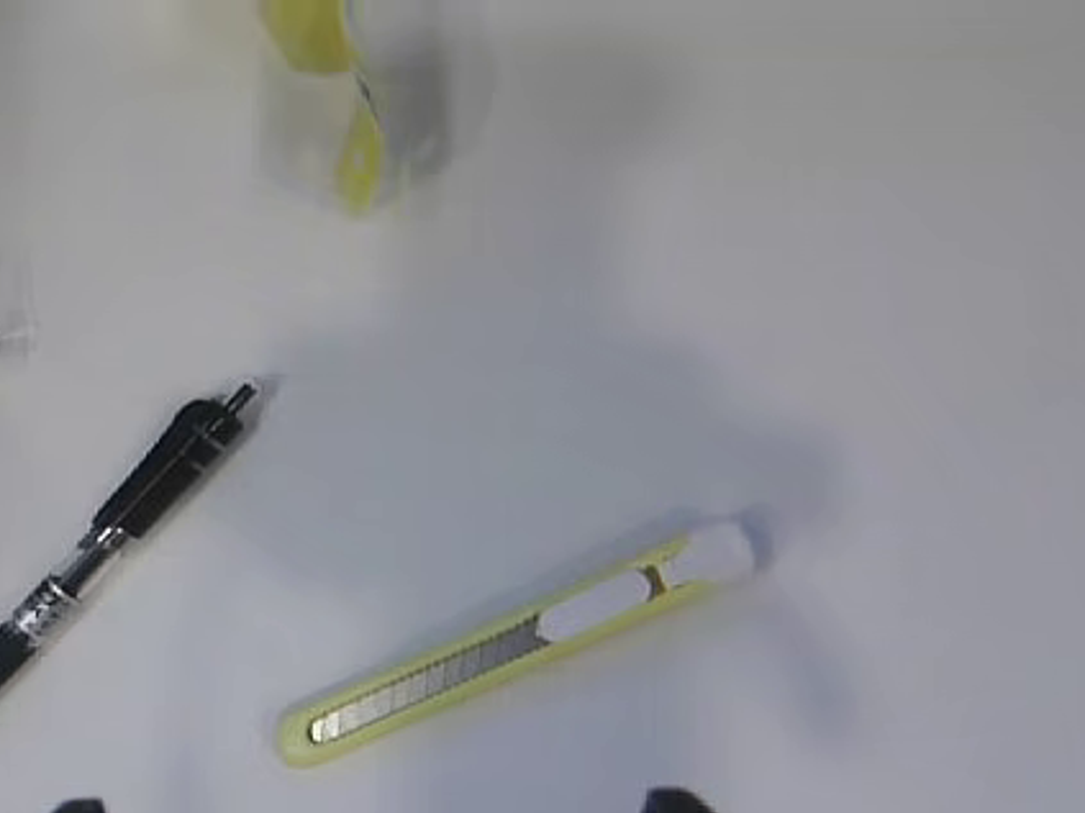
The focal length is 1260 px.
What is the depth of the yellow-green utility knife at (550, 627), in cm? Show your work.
Real span ~ 12.7 cm
Endpoints: (279, 747), (751, 539)
Span in pixels = sqrt((751 - 279)**2 + (747 - 539)**2) = 516 px
Distance = focal length * real span / span in pixels = 1260 * 12.7 / 516 = 31.0 cm
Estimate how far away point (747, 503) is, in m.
0.30
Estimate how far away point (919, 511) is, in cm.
29.4
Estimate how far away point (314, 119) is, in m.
0.34
